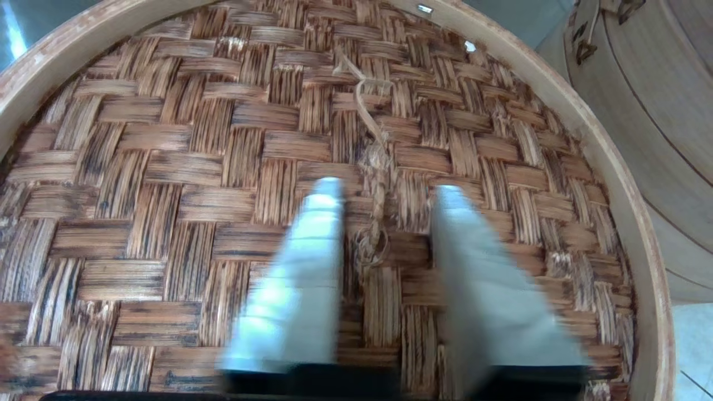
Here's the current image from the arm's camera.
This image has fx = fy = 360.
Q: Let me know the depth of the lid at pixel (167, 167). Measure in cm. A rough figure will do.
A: 13 cm.
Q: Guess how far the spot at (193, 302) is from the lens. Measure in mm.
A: 120 mm.
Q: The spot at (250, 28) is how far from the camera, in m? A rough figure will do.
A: 0.17 m.
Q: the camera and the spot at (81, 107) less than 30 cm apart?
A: Yep.
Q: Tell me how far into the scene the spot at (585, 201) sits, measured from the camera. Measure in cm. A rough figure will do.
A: 17 cm.
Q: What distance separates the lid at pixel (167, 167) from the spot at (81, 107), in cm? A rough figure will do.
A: 5 cm.
